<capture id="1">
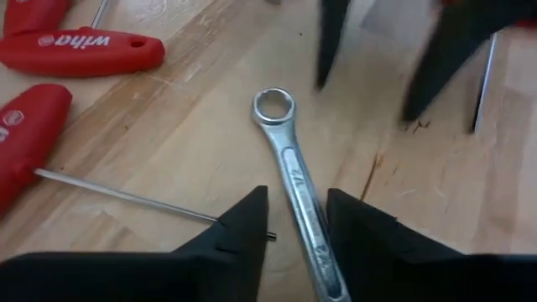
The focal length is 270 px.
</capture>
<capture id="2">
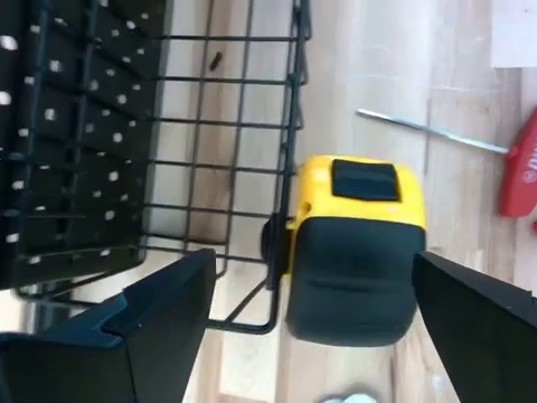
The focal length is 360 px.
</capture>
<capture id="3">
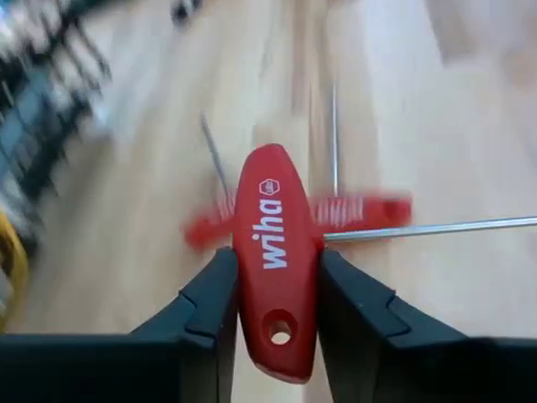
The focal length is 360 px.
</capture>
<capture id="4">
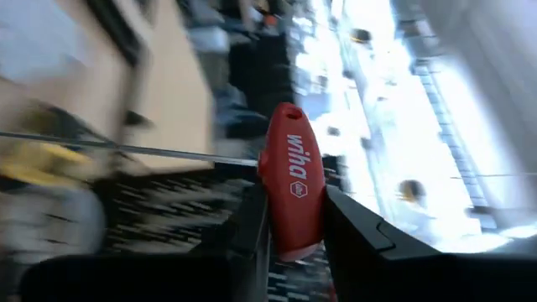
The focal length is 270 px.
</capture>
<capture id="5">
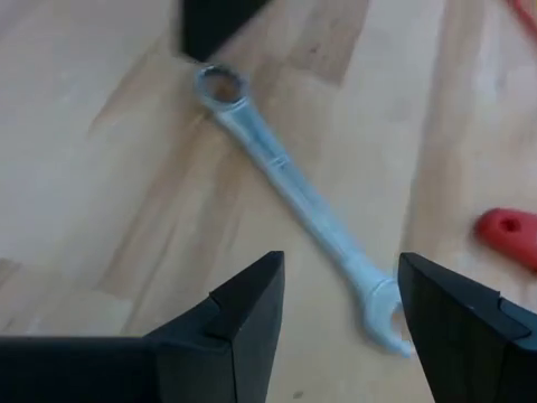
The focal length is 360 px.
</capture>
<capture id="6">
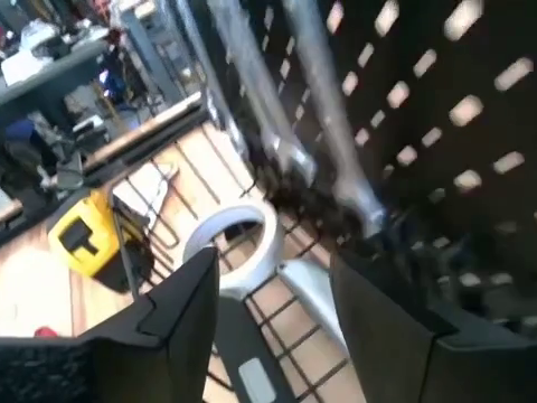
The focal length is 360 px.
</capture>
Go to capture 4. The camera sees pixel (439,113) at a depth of 312.3 centimeters.
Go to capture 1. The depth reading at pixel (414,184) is 12.1 centimeters.
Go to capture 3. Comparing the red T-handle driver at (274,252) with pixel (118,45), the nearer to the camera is the red T-handle driver at (274,252).
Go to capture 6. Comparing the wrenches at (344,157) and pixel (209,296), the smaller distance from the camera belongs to pixel (209,296).
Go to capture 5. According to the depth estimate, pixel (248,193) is 15.1 centimeters from the camera.
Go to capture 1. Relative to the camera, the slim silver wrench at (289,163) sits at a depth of 12.0 centimeters.
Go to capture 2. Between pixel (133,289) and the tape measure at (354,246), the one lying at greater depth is the tape measure at (354,246).
